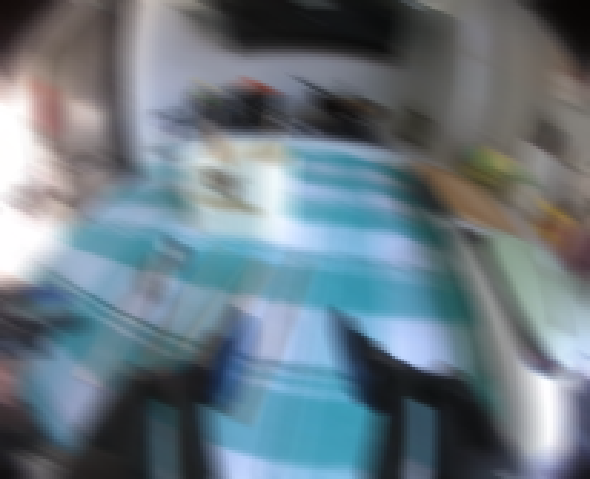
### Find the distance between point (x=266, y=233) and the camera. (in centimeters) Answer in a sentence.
The camera is 34.5 cm from point (x=266, y=233).

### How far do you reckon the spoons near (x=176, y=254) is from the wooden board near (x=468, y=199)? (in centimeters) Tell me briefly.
56.4 cm

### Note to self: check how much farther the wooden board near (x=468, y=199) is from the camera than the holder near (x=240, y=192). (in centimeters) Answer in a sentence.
That's about 6.6 cm.

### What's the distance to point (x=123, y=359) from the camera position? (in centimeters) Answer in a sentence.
Its depth is about 18.2 cm.

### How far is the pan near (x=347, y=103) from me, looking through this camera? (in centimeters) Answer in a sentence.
The camera is 71.3 cm from the pan near (x=347, y=103).

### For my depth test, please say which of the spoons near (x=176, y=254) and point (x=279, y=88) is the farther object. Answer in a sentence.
Point (x=279, y=88) lies farther out.

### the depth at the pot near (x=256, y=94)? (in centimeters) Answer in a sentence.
The depth is 79.2 cm.

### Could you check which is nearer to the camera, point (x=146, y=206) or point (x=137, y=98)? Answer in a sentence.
Point (x=146, y=206) is closest.

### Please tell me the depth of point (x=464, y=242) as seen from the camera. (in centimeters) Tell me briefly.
Maybe 29.4 cm.

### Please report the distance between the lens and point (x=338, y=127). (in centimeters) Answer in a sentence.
It's 82.6 cm away.

